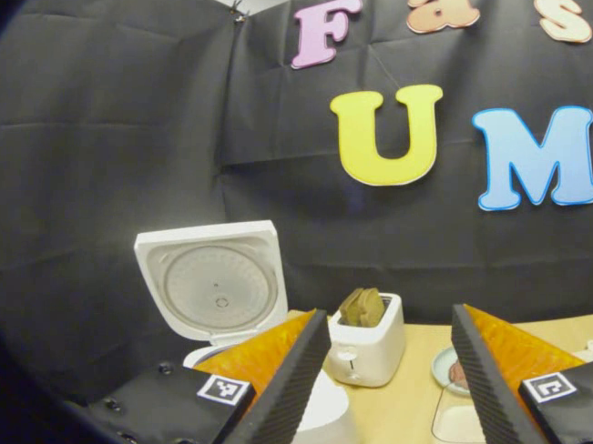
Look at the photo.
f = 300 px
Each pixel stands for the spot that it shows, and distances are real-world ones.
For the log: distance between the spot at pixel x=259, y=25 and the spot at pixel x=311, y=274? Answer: Approximately 49.0 inches.
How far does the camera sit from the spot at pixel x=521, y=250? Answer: Approximately 24.7 inches.
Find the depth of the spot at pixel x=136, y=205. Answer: Approximately 35.7 inches.
